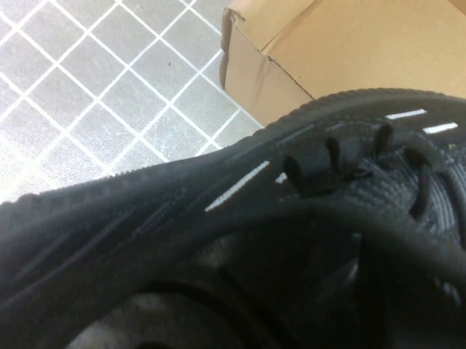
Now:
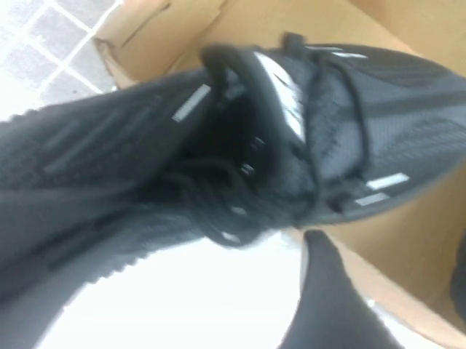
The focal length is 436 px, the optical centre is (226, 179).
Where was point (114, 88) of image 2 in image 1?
[207, 64]
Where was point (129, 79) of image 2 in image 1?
[258, 53]
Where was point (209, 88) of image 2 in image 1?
moved
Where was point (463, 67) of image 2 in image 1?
out of view
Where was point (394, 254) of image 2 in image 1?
out of view
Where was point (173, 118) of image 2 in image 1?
moved
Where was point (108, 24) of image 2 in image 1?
out of view
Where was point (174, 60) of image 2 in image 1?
[269, 41]
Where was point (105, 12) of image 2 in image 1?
out of view
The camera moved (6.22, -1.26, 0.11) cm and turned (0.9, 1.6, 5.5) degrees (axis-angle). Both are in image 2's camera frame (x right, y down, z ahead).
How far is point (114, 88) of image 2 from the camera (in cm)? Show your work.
Same point in image 1: (207, 64)
Lens distortion: small
With the camera's turn undone = (207, 64) rotated by (-0.9, -1.6, -5.5) degrees = (184, 74)
Parallax in x = 184 − 114 = 70 px
Pixels from centre = 184 − 226 = -42 px
Depth = (focal length × move right − pixels from centre × move ahead) ÷ parallax = (436 × 6.22 − (-42) × 0.11) ÷ 70 = (2711.92 − (-4.62)) ÷ 70 = 2716.54 ÷ 70 = 38.8 cm
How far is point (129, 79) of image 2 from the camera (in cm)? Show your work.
Same point in image 1: (258, 53)
Lens distortion: small
With the camera's turn undone = (258, 53) rotated by (-0.9, -1.6, -5.5) degrees = (234, 59)
Parallax in x = 234 − 129 = 105 px
Pixels from centre = 234 − 226 = 8 px
Depth = (focal length × move right − pixels from centre × move ahead) ÷ parallax = (436 × 6.22 − 8 × 0.11) ÷ 105 = (2711.92 − 0.88) ÷ 105 = 2711.04 ÷ 105 = 25.8 cm
